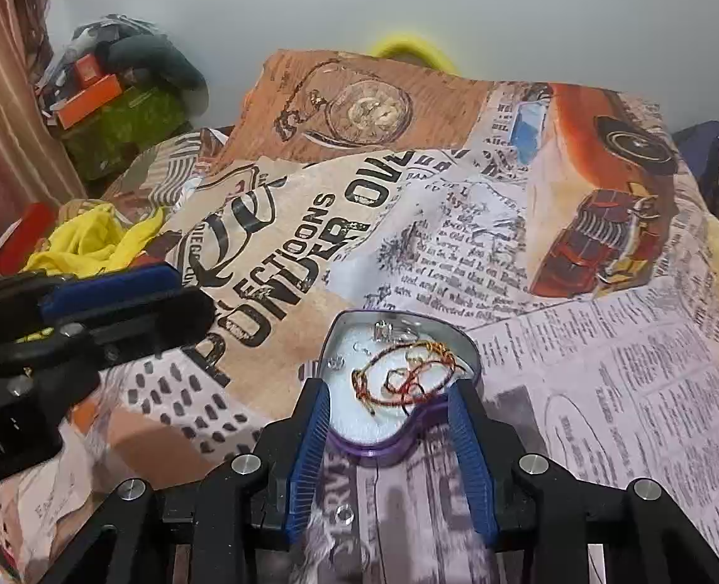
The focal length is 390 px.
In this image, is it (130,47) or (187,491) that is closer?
(187,491)

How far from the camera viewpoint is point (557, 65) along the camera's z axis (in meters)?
1.037

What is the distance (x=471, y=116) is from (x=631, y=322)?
479 millimetres

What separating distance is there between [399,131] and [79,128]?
1.445 meters

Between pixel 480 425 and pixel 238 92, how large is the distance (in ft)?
5.706

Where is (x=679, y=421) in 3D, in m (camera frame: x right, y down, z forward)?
(0.205, 0.084, 0.177)

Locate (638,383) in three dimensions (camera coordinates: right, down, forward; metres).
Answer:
(0.183, 0.061, 0.204)

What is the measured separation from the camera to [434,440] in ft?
0.713

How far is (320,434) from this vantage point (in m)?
0.103

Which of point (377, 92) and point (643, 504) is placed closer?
point (643, 504)

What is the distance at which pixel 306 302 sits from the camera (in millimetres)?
295

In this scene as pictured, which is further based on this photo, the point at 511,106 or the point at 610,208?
the point at 511,106

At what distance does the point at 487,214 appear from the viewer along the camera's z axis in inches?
12.86

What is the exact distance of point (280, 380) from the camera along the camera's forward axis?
25.8 cm

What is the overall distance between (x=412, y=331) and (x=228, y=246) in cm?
21.7

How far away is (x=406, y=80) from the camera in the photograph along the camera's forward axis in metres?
0.605

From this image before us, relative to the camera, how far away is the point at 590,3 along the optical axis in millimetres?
821

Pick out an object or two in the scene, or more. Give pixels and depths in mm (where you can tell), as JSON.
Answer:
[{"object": "small clear ring", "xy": [345, 515]}, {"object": "heart-shaped purple tin", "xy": [384, 449], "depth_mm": 195}, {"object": "blanket", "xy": [584, 321], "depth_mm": 248}]
